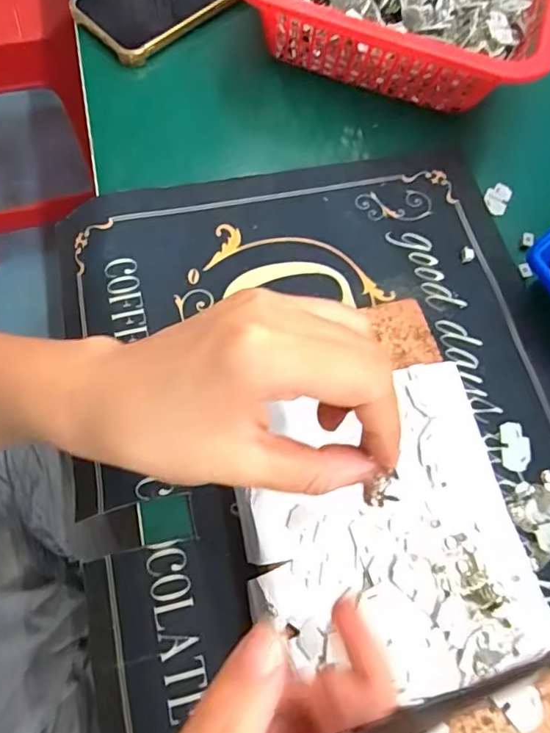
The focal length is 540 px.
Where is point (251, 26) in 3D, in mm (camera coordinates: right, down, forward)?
(-18, -260, 388)

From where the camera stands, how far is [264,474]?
7.37 inches

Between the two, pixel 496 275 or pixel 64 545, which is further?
pixel 64 545

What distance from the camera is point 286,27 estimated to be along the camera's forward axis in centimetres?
34.7

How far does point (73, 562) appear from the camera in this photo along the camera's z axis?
417 mm

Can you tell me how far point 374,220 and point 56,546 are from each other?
33.4 cm

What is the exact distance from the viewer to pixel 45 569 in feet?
1.335

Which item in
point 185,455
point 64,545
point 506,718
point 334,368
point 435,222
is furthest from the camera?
point 64,545

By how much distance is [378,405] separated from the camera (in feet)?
0.548

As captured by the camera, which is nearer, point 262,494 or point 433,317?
point 262,494

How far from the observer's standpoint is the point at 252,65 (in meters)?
0.396

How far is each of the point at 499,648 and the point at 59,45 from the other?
851 millimetres

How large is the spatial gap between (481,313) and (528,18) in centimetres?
21.3

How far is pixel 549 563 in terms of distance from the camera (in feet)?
0.962

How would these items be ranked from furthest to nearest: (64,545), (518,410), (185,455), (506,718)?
(64,545) > (518,410) > (506,718) > (185,455)

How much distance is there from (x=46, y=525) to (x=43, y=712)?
0.116 meters

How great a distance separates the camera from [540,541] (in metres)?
0.293

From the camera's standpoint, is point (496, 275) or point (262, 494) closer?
point (262, 494)

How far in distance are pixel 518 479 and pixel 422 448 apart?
0.283 feet

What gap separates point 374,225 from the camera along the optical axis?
1.155 feet

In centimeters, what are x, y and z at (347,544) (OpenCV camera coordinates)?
(3.1, 7.6, 24.0)

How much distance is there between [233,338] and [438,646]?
0.160 metres

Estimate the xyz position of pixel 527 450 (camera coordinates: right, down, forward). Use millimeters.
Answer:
(142, 46, 311)
